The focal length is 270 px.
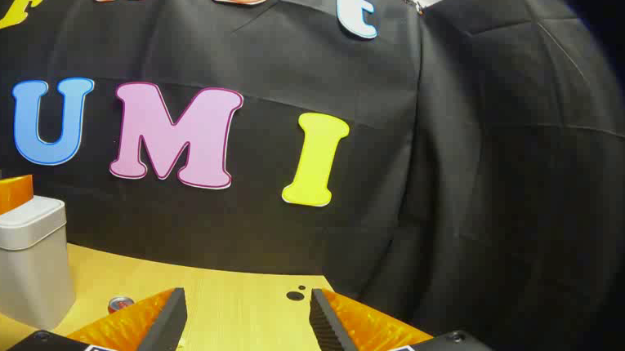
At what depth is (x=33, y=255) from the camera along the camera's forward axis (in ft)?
0.757

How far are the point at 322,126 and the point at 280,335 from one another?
65.2cm

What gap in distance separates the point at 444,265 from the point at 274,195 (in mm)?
583

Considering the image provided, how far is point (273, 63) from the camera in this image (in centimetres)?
67.6

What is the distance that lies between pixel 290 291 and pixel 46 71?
3.721 ft

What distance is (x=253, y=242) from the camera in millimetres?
791

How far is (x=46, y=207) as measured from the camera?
305 millimetres

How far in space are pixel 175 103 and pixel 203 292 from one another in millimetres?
617

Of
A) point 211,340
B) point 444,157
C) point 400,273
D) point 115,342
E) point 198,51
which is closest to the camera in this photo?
point 115,342

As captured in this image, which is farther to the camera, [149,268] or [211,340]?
[149,268]

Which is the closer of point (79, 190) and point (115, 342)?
point (115, 342)

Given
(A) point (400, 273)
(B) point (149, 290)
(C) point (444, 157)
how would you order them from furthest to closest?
(A) point (400, 273), (C) point (444, 157), (B) point (149, 290)

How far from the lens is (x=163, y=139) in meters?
0.621

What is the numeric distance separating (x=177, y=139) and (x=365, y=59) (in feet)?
2.083

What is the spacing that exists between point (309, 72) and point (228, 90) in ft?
0.789

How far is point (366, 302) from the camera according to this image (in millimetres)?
927

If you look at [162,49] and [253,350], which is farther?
[162,49]

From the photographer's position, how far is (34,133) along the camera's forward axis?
1.460ft

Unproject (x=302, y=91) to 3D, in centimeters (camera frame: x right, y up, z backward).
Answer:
(-1.7, 27.1, -71.8)

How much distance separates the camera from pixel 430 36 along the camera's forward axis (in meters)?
0.745

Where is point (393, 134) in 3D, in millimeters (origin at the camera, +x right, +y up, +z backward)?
(273, 152, -832)

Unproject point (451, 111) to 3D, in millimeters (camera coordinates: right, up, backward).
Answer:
(450, 223, -718)

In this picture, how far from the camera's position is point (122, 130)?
1.874 ft
